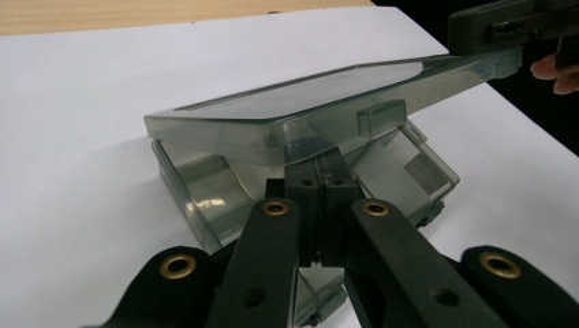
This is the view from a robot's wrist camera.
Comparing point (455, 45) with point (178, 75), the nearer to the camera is point (455, 45).
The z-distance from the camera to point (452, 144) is 0.344 m.
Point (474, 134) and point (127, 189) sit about 0.389 m from each other.
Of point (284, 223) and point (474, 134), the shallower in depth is point (284, 223).
